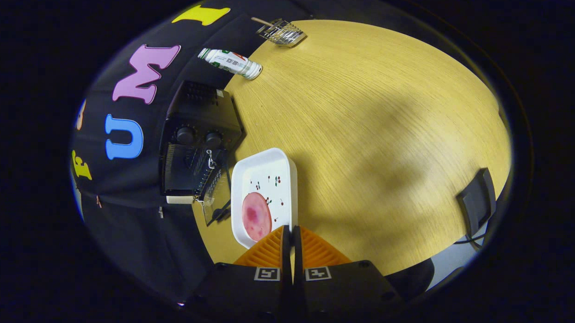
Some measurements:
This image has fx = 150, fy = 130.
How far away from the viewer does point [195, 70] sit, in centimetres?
47.2 centimeters

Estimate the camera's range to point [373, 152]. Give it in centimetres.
16.9 centimeters

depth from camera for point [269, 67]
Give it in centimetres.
33.5 centimeters

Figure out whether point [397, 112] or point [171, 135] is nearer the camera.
point [397, 112]

